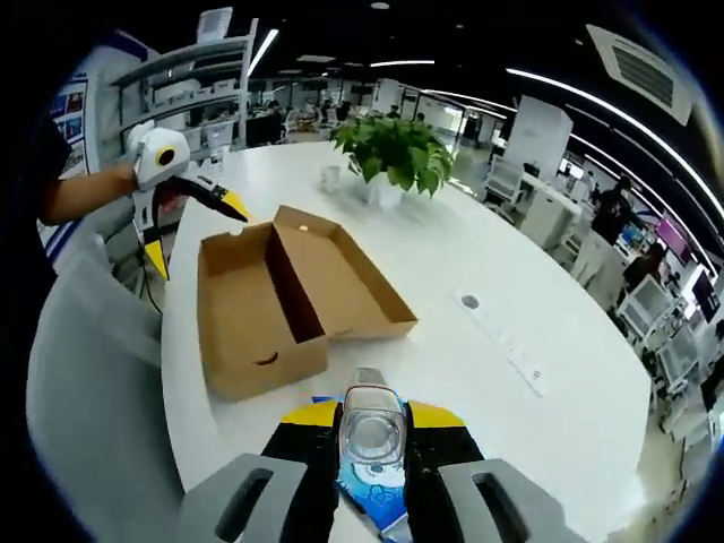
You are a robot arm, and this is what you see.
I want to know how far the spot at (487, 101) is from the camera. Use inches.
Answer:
150.8 in
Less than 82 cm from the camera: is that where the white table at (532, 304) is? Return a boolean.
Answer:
true
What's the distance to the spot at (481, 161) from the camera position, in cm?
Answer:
441.6 cm
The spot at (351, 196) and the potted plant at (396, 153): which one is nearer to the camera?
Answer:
the potted plant at (396, 153)
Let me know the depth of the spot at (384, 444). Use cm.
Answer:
8.6 cm
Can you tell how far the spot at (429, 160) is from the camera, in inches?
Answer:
23.0 in
